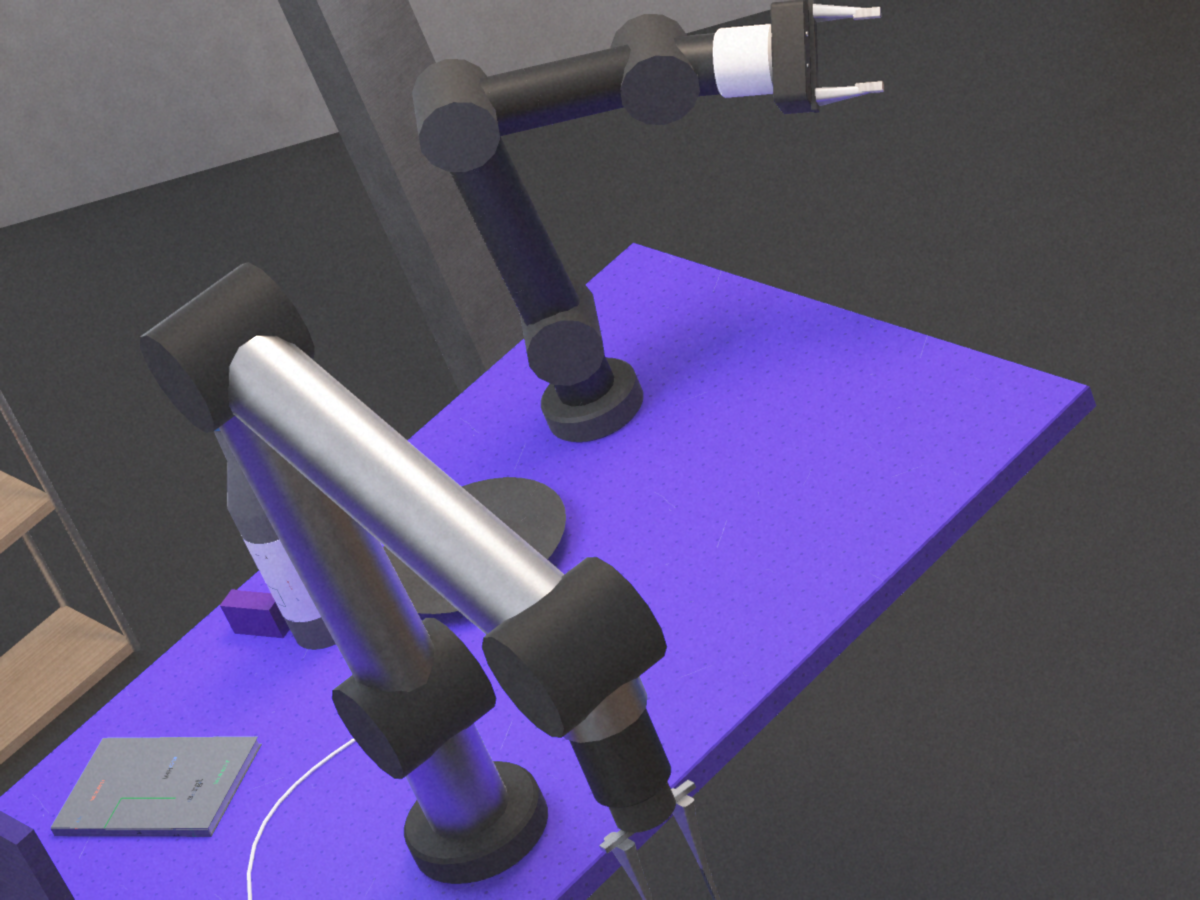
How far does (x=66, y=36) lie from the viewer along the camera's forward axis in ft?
22.171

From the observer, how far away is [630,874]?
11.532 ft

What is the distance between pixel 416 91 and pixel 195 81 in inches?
103.86

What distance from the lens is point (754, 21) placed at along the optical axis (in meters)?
6.667

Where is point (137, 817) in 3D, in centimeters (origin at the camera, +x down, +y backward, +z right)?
(37.4, -414.4, -47.0)

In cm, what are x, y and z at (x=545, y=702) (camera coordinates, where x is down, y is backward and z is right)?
(21.0, -338.3, -4.5)

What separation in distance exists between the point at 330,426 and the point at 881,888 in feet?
5.409

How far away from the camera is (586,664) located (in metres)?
3.376

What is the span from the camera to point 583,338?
4331 millimetres

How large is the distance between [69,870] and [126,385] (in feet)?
7.866

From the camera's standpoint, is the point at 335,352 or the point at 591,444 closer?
the point at 591,444

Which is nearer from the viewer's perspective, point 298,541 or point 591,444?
point 298,541

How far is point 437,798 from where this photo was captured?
12.709 feet

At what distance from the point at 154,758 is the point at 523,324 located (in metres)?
0.612

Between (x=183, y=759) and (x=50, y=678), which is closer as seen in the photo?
(x=183, y=759)

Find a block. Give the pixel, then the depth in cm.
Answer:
(254, 614), 431.1 cm

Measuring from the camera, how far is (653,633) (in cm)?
340.3

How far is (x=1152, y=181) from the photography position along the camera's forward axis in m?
5.929
